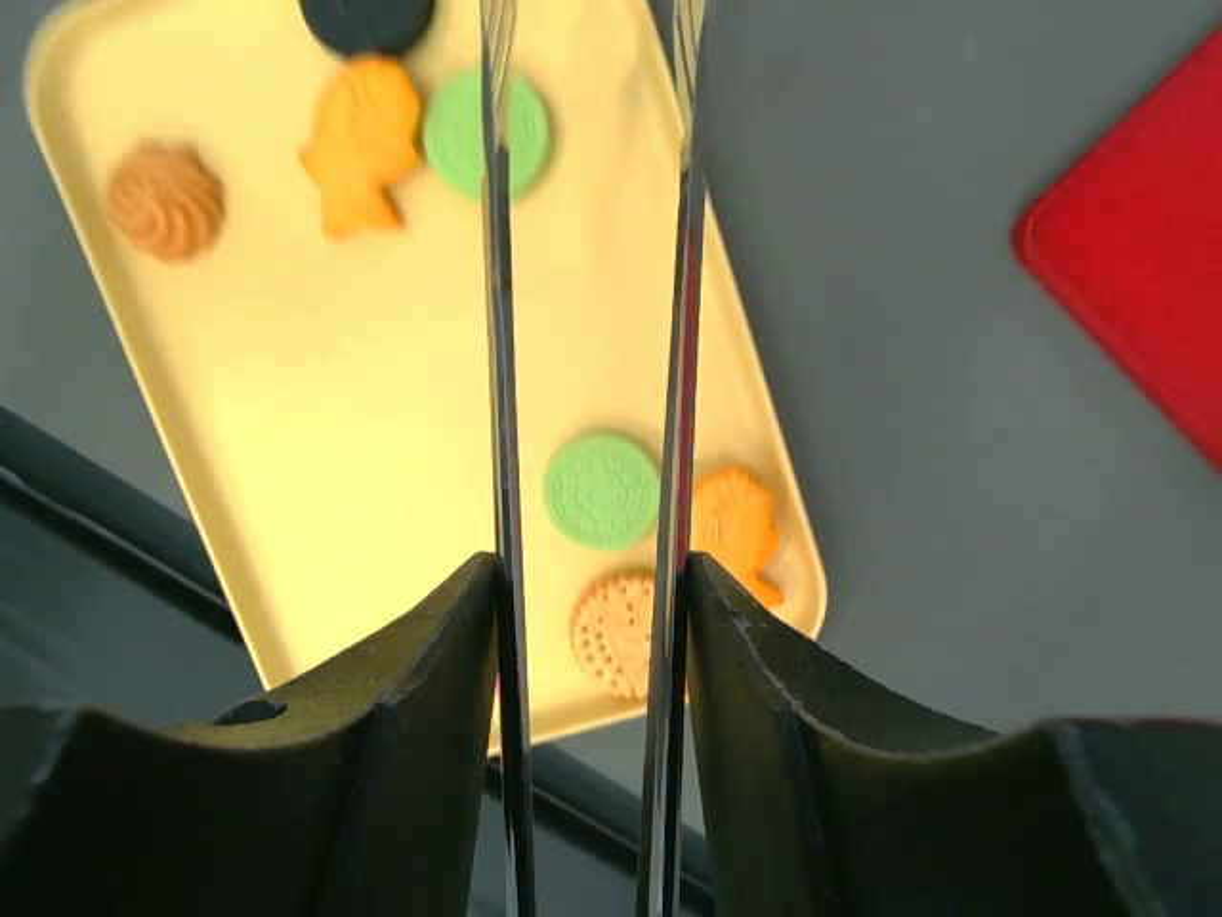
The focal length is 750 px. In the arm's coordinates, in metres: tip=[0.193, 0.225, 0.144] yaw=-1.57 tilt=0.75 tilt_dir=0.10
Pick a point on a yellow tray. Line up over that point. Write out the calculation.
Yellow tray: at (287, 383)
Going straight down, the gripper lands at: (630, 477)
Gap right in the picture ≈ -0.132 m
Gap up in the picture ≈ 0.033 m
Picture right, in the arm's axes = (cos(yaw), sin(yaw)) = (cos(-1.57), sin(-1.57)) = (0.001, -1.000)
Picture up, in the arm's axes = (-sin(yaw), cos(yaw)) = (1.000, 0.001)
Move = gap right × picture right + gap up × picture up = -0.132 × (0.001, -1.000) + 0.033 × (1.000, 0.001) = (0.033, 0.132) m
Target = tip + move = (0.193, 0.225) + (0.033, 0.132) = (0.226, 0.357) m
Distance to move = √(0.033² + 0.132²) = 0.136 m
Already lined up (within 0.02 m)? 0.136 ≥ 0.02, so no
